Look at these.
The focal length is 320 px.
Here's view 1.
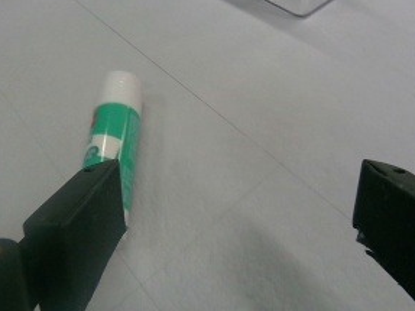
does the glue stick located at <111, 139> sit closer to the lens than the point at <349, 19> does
yes
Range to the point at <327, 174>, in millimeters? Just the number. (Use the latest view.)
167
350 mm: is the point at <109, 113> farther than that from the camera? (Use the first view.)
no
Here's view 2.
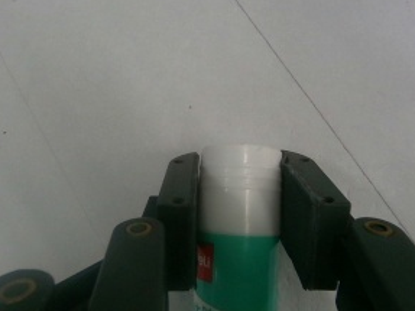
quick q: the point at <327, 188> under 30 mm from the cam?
no
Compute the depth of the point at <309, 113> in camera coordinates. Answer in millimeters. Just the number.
116
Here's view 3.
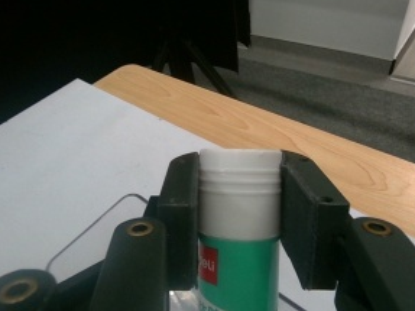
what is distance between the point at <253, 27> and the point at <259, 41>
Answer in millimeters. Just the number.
78
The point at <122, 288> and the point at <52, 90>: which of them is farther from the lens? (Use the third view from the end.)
point at <52, 90>
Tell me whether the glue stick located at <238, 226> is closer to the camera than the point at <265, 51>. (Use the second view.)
yes
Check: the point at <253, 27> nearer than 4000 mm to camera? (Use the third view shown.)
yes
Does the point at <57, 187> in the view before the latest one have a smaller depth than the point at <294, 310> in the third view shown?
yes
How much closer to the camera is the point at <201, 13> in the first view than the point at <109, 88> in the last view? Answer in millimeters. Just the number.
255
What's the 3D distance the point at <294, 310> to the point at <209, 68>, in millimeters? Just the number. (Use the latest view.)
1338
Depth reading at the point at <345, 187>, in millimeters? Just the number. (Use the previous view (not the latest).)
110
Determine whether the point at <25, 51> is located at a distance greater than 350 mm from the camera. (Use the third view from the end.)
no
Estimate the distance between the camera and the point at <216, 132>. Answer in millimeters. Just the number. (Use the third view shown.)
398
